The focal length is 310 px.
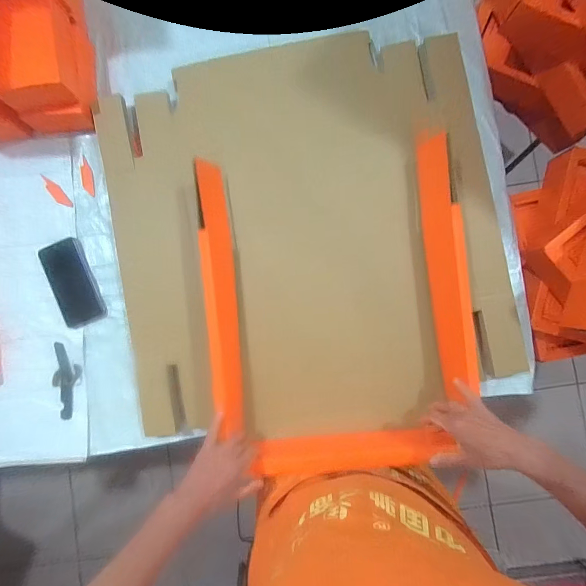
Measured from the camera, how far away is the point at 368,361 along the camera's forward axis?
1.880 ft

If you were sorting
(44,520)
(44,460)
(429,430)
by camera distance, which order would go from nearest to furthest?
(429,430), (44,460), (44,520)

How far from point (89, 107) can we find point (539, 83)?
3.030ft

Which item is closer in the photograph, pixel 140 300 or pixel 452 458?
pixel 452 458

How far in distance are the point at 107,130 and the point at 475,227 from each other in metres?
0.706

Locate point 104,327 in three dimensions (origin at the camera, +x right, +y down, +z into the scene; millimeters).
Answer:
(-360, 65, 587)

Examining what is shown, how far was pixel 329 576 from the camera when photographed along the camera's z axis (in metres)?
0.220

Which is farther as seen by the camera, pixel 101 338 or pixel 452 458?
pixel 101 338

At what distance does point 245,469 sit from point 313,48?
751 millimetres

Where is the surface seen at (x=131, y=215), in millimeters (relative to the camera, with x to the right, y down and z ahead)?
(-302, -145, 574)

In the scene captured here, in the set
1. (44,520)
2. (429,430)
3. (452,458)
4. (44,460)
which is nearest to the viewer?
(452,458)

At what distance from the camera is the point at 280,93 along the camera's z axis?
0.613 m

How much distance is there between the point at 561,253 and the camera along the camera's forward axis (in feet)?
1.916

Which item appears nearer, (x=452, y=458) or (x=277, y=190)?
(x=452, y=458)

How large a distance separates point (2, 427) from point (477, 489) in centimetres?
153.9

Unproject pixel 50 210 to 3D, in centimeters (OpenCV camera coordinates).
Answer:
(-47.1, -16.1, 59.7)

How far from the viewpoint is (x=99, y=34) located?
0.614 meters

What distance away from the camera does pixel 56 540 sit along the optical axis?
4.208ft

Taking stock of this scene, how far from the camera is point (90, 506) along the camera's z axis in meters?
1.251

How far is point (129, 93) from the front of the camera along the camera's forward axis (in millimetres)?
601

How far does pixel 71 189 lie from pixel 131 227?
0.157 m

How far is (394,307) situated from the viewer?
1.838 ft

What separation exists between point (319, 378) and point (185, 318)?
0.892 feet
